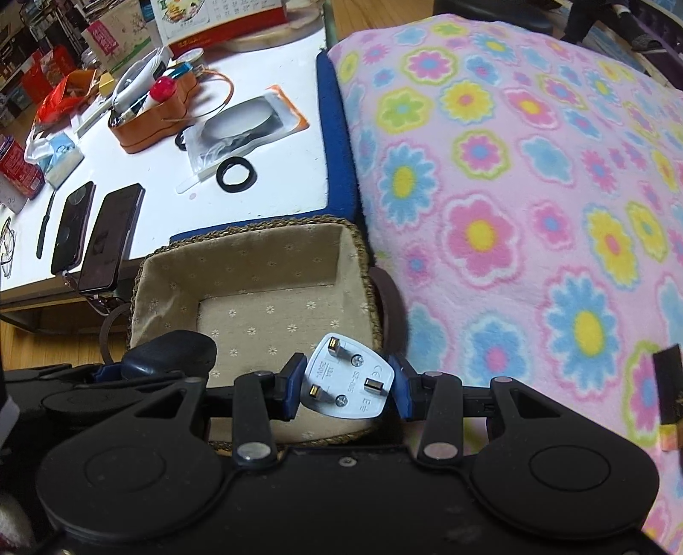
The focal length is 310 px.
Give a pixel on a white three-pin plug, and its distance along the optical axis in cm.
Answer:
[347,386], 12.6 cm

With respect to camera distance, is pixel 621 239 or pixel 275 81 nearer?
pixel 621 239

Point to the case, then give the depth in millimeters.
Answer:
(170, 354), 191 millimeters

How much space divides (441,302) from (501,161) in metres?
0.128

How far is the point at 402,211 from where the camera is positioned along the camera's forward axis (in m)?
0.254

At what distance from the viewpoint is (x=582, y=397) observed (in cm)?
15.6

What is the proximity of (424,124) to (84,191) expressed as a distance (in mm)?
523

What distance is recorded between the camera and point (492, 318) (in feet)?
0.637

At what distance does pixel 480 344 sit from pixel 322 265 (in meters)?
0.181

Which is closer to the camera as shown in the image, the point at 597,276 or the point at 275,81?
the point at 597,276

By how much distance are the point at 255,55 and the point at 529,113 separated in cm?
51.3

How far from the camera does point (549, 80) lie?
0.283 meters

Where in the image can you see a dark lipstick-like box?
[670,392]

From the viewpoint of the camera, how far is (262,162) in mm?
366

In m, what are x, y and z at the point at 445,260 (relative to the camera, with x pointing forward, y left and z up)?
(0.220, -0.067, 0.015)

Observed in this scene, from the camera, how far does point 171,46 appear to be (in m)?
0.426

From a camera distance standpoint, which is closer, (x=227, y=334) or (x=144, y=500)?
(x=144, y=500)

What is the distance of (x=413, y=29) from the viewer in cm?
33.6

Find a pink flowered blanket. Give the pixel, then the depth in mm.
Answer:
(533, 192), 209 mm

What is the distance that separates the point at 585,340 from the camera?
6.53 inches

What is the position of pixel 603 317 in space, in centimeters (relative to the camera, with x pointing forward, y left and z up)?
(16.7, -17.4, -2.5)
